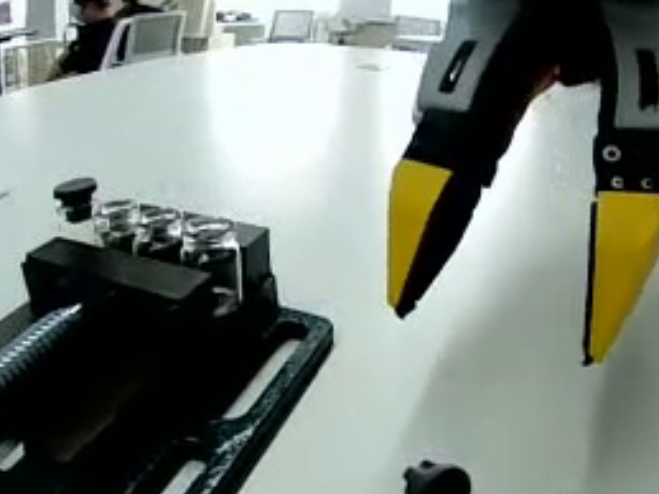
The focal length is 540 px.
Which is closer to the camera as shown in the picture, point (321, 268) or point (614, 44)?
point (614, 44)

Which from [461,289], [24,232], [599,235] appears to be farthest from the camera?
[24,232]

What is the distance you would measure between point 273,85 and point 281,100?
15.9 centimetres

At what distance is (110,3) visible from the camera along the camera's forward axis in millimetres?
2544

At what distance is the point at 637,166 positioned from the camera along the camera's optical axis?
135 mm

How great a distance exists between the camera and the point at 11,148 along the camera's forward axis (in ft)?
1.65

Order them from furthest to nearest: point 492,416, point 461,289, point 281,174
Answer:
point 281,174 → point 461,289 → point 492,416

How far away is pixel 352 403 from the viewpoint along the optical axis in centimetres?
18.1

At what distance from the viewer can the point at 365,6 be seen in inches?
197.96

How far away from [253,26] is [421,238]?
542.2 centimetres

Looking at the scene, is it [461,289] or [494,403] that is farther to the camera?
[461,289]

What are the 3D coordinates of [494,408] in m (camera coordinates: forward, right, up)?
(0.180, 0.059, -0.058)

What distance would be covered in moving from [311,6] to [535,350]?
18.551 feet

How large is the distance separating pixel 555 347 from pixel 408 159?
4.29 inches

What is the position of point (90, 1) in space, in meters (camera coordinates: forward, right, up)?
(2.450, -1.284, 1.337)

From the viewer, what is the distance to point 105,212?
0.20m

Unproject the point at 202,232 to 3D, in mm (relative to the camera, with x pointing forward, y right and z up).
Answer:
(184, -44, 5)

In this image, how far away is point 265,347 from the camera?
0.20m

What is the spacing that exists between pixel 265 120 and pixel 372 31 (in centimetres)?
470.4

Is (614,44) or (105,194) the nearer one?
(614,44)

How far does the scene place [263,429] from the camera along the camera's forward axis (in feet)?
0.53

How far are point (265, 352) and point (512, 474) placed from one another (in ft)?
0.34

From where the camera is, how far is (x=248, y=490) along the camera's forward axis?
0.14m
